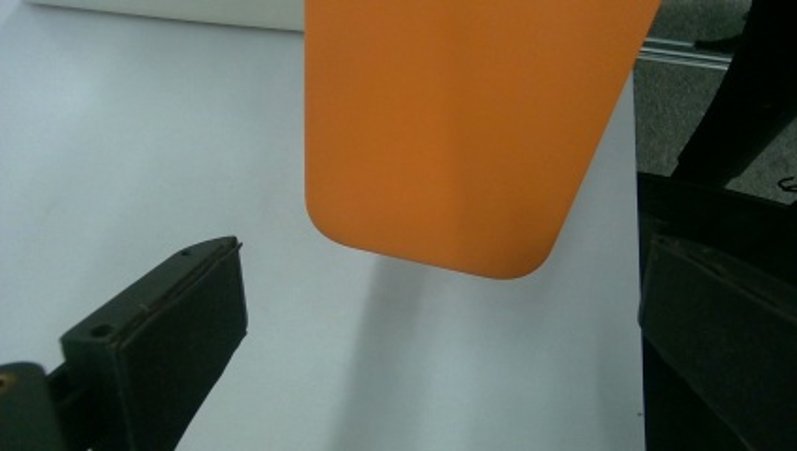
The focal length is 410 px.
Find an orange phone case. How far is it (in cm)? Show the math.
Location: (463, 91)
Edge pixels: (307, 139), (598, 139)
Size in the image = 598 - 307 = 291 px
True size ~ 7.3 cm
Depth = focal length * true size / size in the image = 410 * 7.3 / 291 = 10.3 cm
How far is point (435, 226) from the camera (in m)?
0.12
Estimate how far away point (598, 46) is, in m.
0.08
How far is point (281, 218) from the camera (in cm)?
19.7
